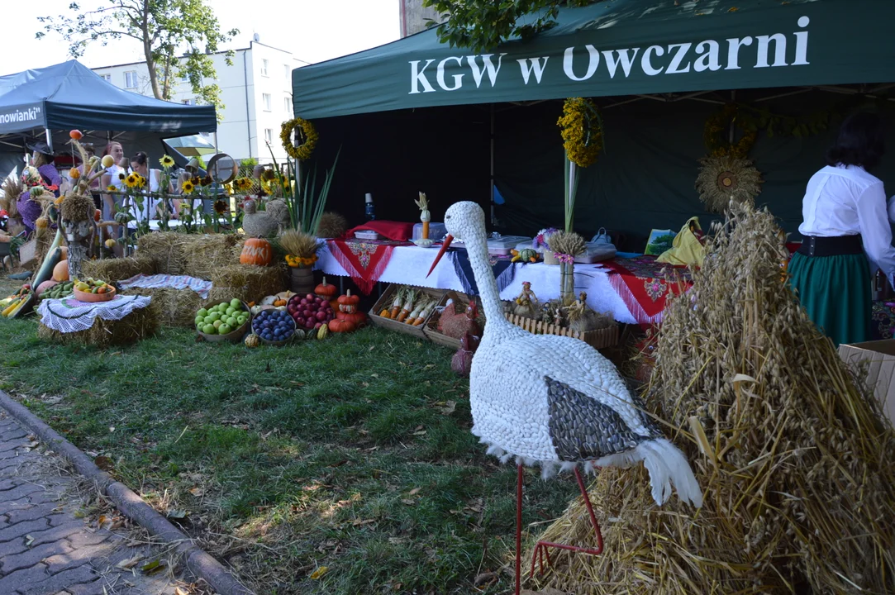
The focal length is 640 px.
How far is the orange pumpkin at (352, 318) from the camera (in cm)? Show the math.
Endpoints: (336, 318), (366, 316)
Physical size ≈ 30.7 cm
Size in the image = √((366 − 336)² + (318 − 316)²) = 30 px
Depth = focal length × physical size / size in the image = 640 × 30.7 / 30 = 654.9 cm
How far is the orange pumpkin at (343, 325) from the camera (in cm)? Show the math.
Endpoints: (328, 324), (356, 326)
Physical size ≈ 28.4 cm
Size in the image = √((356 − 328)² + (326 − 324)²) = 28 px
Depth = focal length × physical size / size in the image = 640 × 28.4 / 28 = 649.1 cm
